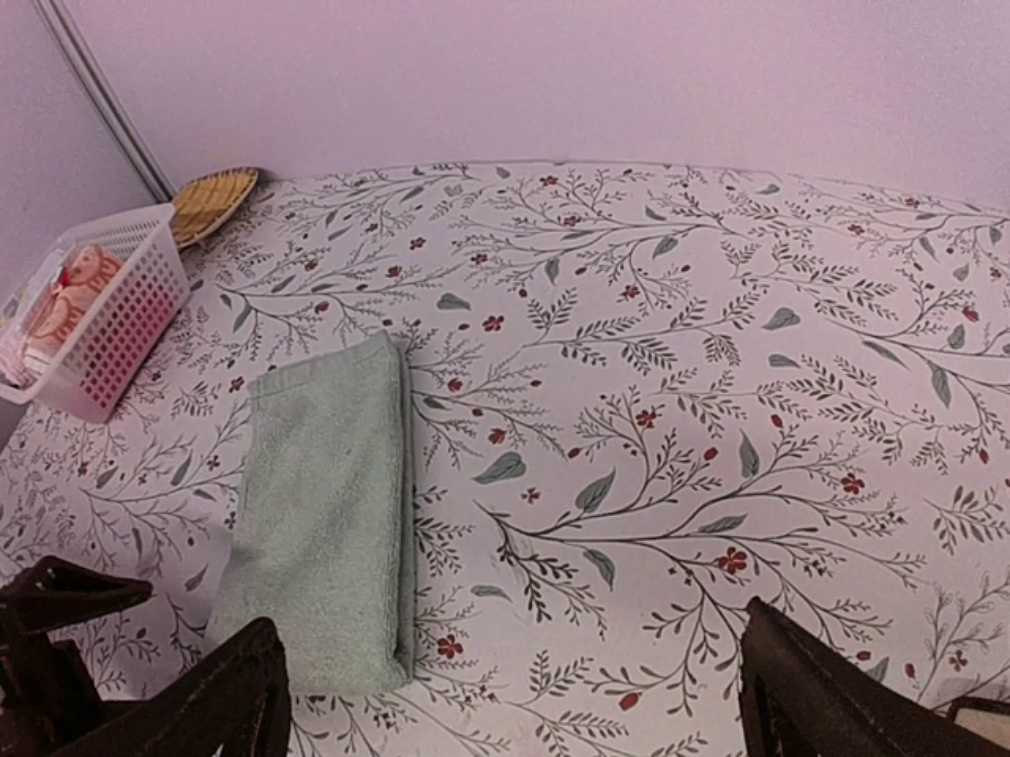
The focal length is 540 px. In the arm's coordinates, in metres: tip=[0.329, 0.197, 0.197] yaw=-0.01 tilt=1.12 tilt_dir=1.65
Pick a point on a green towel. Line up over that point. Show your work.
Green towel: at (322, 507)
Going straight down, the gripper lands at: (590, 703)
Error right in the picture: about -0.156 m
Error up in the picture: about 0.120 m
Picture right, in the arm's axes = (cos(yaw), sin(yaw)) = (cos(-0.01), sin(-0.01)) = (1.000, -0.010)
Picture up, in the arm's axes = (-sin(yaw), cos(yaw)) = (0.010, 1.000)
Move = error right * picture right + error up * picture up = -0.156 * (1.000, -0.010) + 0.120 * (0.010, 1.000) = (-0.155, 0.122) m
Goal = tip + move = (0.329, 0.197) + (-0.155, 0.122) = (0.174, 0.319) m
Length of the move = sqrt((-0.155)^2 + 0.122^2) = 0.197 m
Lined up to begin with (within 0.02 m)? 0.197 >= 0.02, so no
